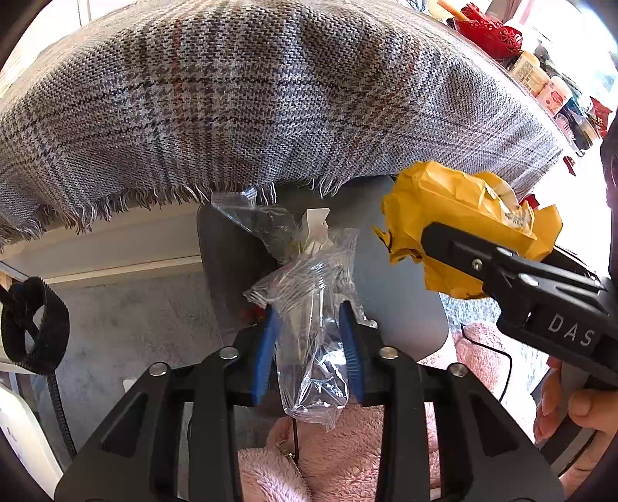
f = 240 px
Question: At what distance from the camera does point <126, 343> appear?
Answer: roughly 0.306 m

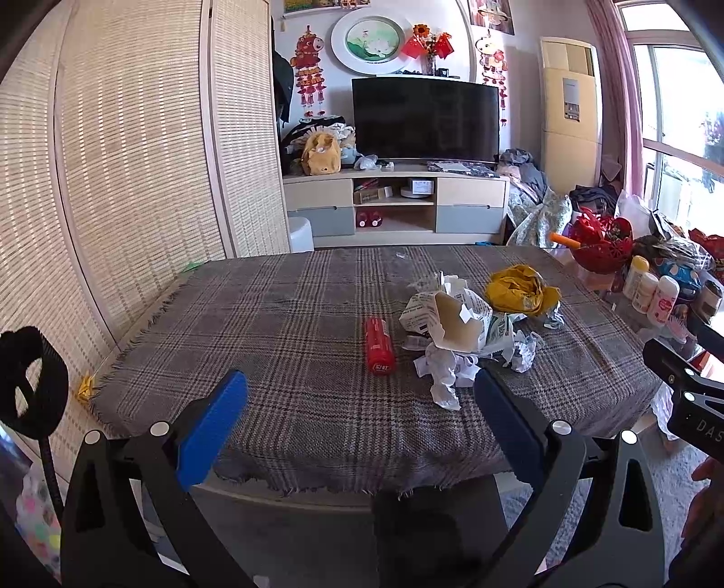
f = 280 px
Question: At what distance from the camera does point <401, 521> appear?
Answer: roughly 0.293 m

